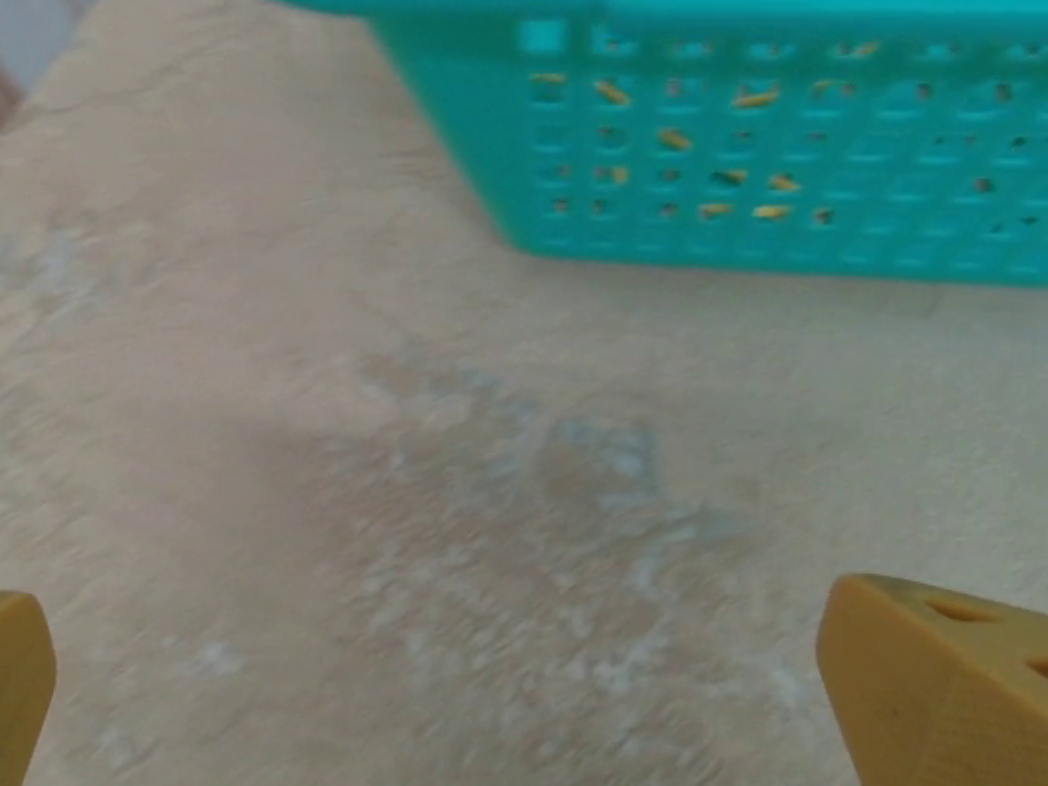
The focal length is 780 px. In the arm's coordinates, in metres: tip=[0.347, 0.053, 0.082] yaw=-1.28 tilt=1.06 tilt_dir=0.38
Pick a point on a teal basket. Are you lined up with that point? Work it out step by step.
Teal basket: pixel (681, 76)
Where the gripper would land if lowered straight down: (475, 703)
Offset right in the picture ≈ 0.041 m
Offset up in the picture ≈ 0.073 m
Picture right, in the arm's axes = (cos(yaw), sin(yaw)) = (cos(-1.28), sin(-1.28)) = (0.287, -0.958)
Picture up, in the arm's axes = (-sin(yaw), cos(yaw)) = (0.958, 0.287)
Move = offset right · picture right + offset up · picture up = 0.041 · (0.287, -0.958) + 0.073 · (0.958, 0.287) = (0.082, -0.018) m
Goal = tip + move = (0.347, 0.053) + (0.082, -0.018) = (0.429, 0.035) m
Distance to move = √(0.082² + (-0.018)²) = 0.084 m
Lined up (within 0.02 m)? 0.084 ≥ 0.02, so no
